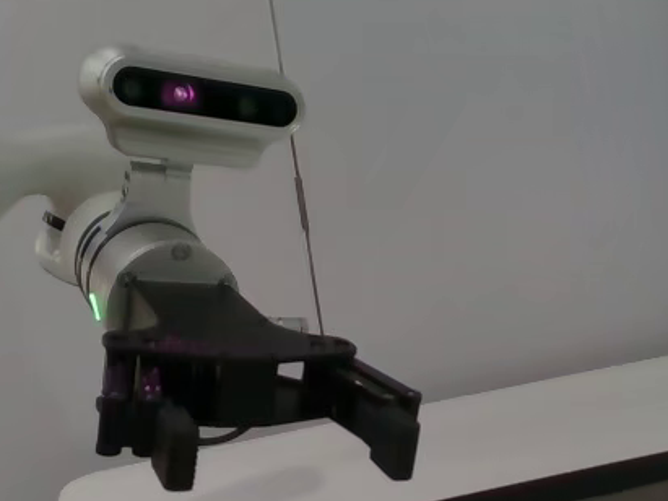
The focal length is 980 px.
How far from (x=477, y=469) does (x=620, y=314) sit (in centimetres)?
26.2

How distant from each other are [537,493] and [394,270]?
0.39m

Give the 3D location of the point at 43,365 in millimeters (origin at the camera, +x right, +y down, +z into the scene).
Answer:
(-215, 85, 740)

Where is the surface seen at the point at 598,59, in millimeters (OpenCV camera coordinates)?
(209, -150, 777)

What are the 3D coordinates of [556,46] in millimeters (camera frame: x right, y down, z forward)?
(173, -159, 769)

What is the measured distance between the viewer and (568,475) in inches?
15.80

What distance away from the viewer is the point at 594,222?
0.80 meters

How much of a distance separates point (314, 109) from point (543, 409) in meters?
0.28

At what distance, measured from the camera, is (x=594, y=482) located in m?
0.40

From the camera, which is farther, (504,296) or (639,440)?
(504,296)

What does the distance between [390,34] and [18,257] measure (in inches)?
12.50

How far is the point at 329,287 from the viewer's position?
764 millimetres

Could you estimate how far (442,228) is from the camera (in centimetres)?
77.4

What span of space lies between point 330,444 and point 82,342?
0.660ft

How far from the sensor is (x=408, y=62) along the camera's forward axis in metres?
0.75

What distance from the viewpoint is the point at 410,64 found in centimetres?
74.9

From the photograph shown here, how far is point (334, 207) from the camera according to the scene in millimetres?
755

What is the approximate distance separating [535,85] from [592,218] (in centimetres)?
11.9

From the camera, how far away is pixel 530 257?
792 millimetres
